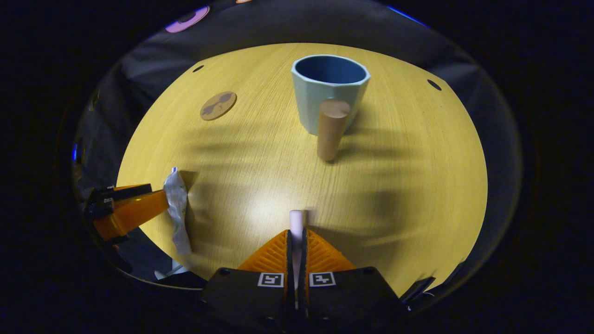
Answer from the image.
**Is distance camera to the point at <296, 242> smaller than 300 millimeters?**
yes

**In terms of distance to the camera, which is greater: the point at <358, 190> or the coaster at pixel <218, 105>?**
the coaster at pixel <218, 105>

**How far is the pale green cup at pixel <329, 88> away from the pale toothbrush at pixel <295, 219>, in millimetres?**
140 millimeters

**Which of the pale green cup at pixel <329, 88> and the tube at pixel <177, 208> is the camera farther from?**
the tube

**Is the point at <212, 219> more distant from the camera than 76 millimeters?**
yes

